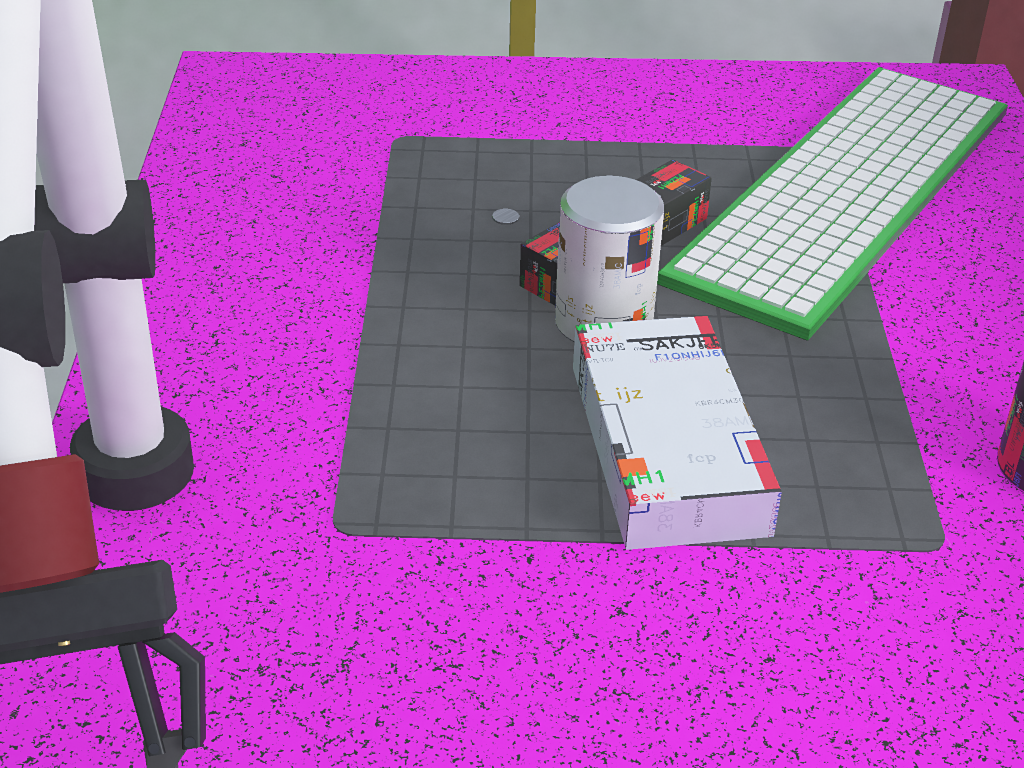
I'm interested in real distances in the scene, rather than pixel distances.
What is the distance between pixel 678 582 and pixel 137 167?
2.204 m

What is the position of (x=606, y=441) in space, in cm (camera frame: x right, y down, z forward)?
(6.2, 3.8, 101.7)

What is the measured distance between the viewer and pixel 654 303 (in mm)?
1147

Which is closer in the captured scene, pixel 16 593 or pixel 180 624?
pixel 16 593

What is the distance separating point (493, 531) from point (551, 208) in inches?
15.59

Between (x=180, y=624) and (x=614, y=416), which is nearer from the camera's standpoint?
(x=180, y=624)

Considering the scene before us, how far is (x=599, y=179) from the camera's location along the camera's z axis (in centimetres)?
112.4

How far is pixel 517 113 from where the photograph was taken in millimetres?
1433

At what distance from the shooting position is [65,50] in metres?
0.789

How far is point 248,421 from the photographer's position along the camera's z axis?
1.073 m

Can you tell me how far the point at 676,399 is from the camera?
1.036m

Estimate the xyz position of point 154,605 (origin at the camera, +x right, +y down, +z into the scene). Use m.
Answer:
(-0.149, 0.092, 0.646)

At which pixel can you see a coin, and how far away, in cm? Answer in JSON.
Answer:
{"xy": [505, 216], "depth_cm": 128.5}

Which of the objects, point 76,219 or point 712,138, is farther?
point 712,138

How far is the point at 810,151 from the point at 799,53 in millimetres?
2130

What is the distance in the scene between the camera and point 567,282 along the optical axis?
1121 mm

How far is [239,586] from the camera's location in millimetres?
949

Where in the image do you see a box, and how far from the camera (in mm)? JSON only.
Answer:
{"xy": [673, 434], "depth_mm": 1007}

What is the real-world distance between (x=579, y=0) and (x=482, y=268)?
2487 millimetres
